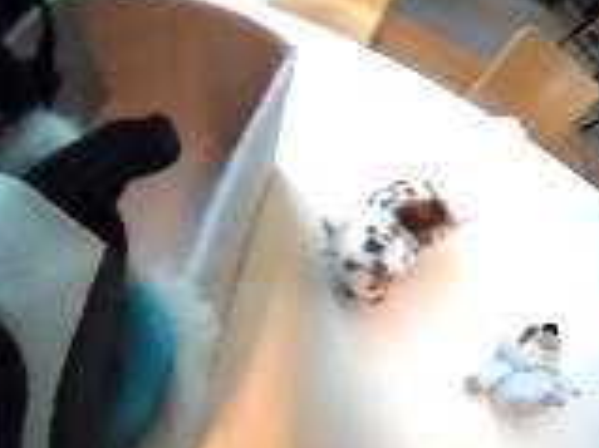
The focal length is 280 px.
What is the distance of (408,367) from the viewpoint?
286 millimetres

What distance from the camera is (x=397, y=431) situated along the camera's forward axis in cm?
25.9

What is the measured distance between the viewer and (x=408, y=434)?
0.259 meters

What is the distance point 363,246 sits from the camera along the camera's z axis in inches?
8.74

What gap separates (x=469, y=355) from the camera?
29.8 cm

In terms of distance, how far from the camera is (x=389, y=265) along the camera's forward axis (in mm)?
217

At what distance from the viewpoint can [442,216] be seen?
22.1 centimetres

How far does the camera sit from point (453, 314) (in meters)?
0.315
